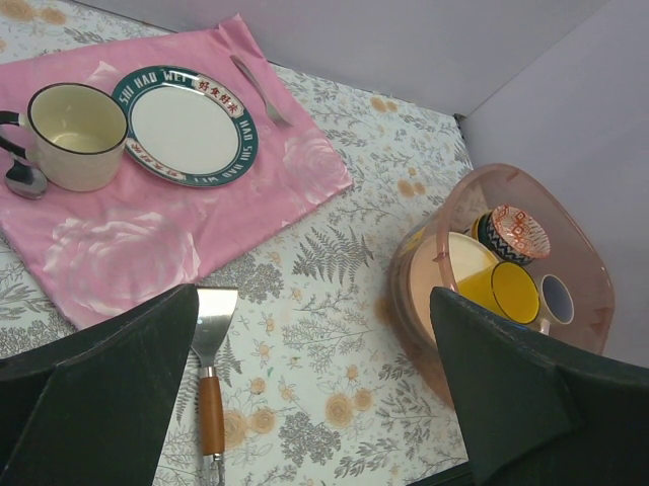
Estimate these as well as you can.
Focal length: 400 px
<question>The yellow mug at [501, 288] — left of the gripper or not?</question>
<answer>Nope.</answer>
<question>Figure out the distance from the fingertips to the spoon at [25, 181].</question>
<answer>418 mm.</answer>
